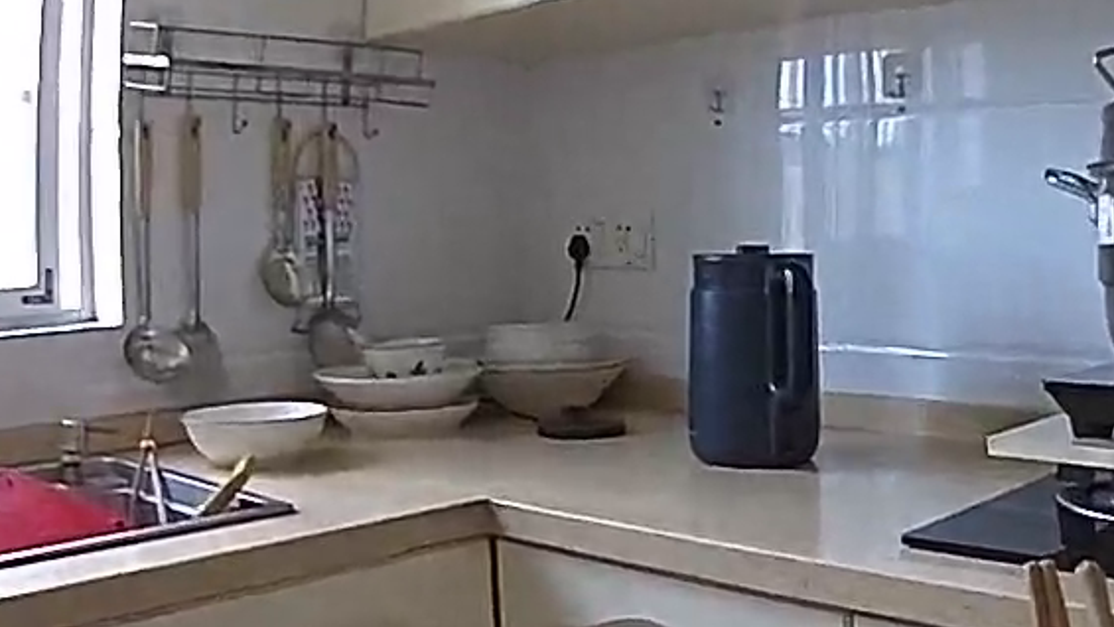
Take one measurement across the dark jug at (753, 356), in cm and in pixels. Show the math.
Physical span ≈ 14.1 cm
Opposite edges: (687, 356), (821, 356)
Span in pixels = 821 − 687 = 134 px
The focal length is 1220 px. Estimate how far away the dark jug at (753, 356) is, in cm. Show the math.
Distance = focal length × physical span ÷ span in pixels = 1220 × 14.1 ÷ 134 = 128.4 cm
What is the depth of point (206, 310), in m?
1.467
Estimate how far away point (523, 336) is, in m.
1.668
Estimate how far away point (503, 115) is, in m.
1.817
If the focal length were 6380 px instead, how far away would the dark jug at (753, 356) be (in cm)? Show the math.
Distance = focal length × physical span ÷ span in pixels = 6380 × 14.1 ÷ 134 = 671.3 cm
